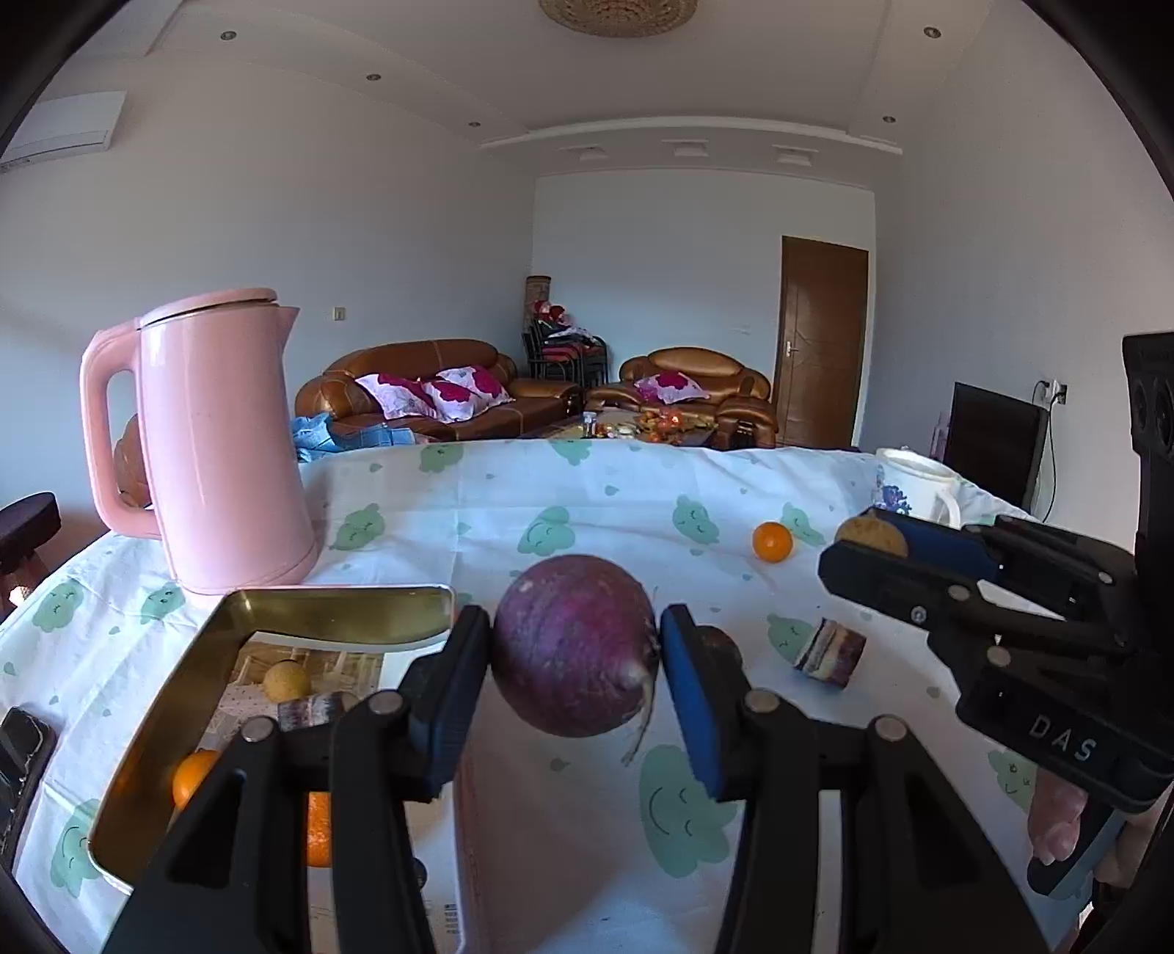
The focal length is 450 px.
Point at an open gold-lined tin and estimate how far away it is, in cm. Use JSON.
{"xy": [331, 613], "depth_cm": 23.3}
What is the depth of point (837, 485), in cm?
46.6
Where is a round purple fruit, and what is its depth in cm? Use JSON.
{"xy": [577, 661], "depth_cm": 10.0}
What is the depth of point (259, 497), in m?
0.27
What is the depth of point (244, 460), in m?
0.26
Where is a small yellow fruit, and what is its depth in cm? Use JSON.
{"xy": [287, 681], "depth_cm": 18.4}
